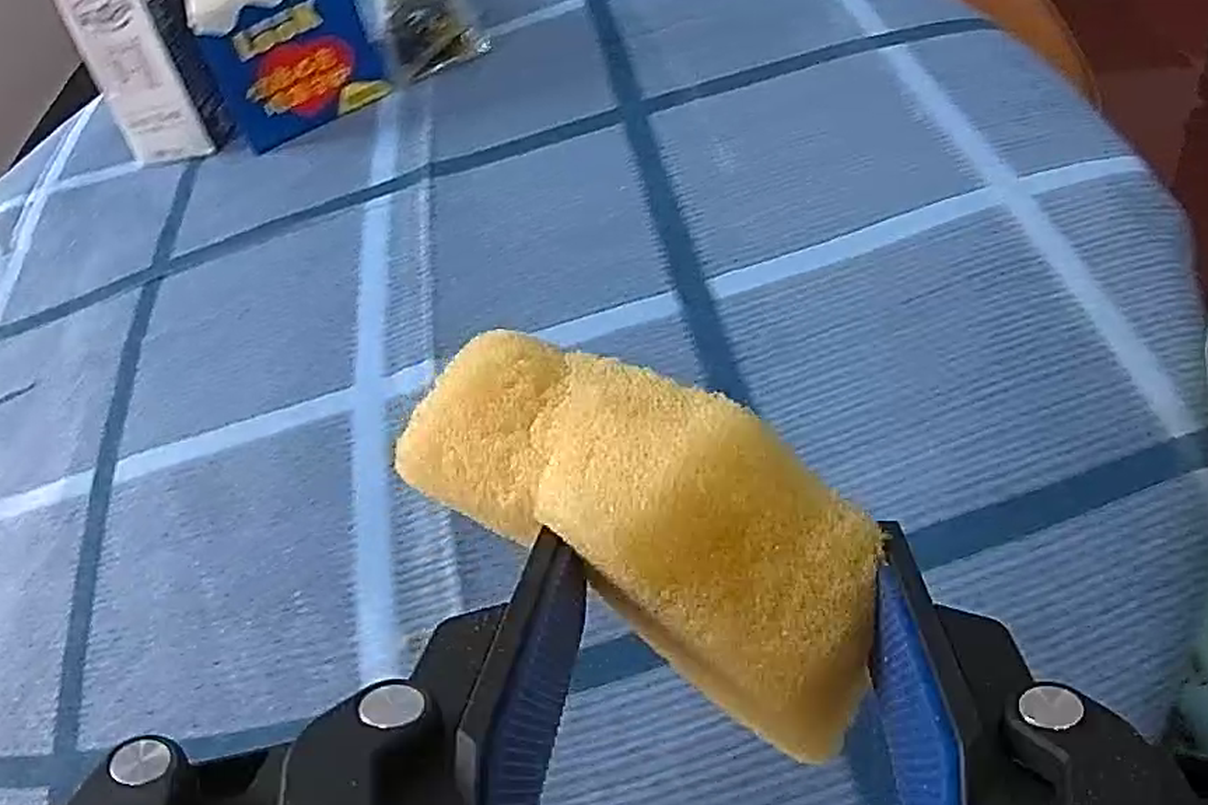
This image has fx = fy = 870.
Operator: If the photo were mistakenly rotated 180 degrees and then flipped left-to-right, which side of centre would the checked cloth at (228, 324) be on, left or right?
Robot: Left.
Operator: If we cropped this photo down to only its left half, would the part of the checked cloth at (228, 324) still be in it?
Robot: Yes.
